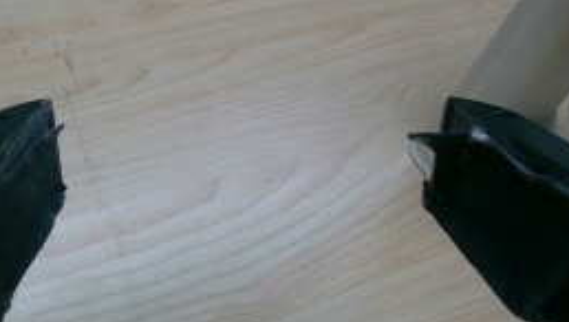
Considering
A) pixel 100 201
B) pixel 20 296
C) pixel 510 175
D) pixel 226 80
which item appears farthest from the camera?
pixel 226 80

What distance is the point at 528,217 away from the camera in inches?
3.27

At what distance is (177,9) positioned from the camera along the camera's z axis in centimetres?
35.4

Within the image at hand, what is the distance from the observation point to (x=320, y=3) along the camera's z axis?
39.4 cm

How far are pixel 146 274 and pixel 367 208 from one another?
13.0 cm

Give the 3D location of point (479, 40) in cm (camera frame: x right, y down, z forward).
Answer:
(15.4, -9.7, 40.4)

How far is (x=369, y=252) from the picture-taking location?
27.1 centimetres

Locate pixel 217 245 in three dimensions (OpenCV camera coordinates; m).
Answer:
(-0.036, 0.045, 0.252)

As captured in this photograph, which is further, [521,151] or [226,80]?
[226,80]

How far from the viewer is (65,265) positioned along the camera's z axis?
0.227m

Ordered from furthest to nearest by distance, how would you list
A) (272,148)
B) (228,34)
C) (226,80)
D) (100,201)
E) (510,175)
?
(228,34), (226,80), (272,148), (100,201), (510,175)

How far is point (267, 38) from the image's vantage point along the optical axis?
1.166 ft

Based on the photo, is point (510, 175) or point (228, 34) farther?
point (228, 34)

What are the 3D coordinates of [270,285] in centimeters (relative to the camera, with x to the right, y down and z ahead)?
(-0.8, 6.3, 24.7)

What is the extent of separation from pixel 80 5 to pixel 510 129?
1.083 feet

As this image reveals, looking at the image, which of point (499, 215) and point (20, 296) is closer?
point (499, 215)

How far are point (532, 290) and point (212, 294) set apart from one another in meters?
0.177

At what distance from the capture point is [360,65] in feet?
1.179

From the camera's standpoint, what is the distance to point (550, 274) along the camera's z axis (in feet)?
0.261

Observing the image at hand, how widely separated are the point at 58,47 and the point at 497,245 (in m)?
0.305

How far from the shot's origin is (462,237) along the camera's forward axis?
0.099 metres

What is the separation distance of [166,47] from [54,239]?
0.519 ft

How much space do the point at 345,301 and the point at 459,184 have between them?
0.167 metres
